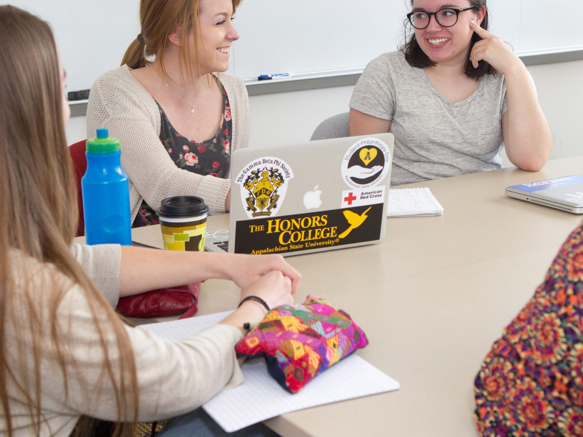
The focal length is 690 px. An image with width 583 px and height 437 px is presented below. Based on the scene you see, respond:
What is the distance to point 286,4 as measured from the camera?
9.56 feet

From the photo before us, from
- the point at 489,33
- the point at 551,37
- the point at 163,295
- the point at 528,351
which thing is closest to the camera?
the point at 528,351

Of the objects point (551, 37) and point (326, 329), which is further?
point (551, 37)

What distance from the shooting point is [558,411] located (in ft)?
2.30

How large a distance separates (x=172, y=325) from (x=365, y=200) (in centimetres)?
50

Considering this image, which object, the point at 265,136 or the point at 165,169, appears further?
the point at 265,136

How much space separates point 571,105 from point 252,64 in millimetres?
2012

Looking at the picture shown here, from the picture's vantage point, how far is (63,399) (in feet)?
2.55

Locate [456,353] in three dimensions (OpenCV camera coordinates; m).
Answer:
(0.23, 0.19, 0.97)

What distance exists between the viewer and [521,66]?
1.95m

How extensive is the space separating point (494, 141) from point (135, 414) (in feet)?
5.07

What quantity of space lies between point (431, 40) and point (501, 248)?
87cm

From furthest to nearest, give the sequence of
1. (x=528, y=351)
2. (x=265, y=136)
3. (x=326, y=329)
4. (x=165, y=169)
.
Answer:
(x=265, y=136)
(x=165, y=169)
(x=326, y=329)
(x=528, y=351)

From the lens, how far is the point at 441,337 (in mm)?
1018

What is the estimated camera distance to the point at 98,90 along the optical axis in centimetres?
181

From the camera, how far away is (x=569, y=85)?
3857 millimetres

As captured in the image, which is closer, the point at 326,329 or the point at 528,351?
the point at 528,351

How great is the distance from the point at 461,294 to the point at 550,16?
9.66 ft

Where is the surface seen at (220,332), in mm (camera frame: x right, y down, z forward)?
(-94, 150, 915)

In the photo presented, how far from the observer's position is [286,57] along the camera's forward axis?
2.98 meters

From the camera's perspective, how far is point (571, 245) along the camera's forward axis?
0.71 meters

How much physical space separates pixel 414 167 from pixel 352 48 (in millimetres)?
1247

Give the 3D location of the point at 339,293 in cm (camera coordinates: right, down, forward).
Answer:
(8, 13, 117)
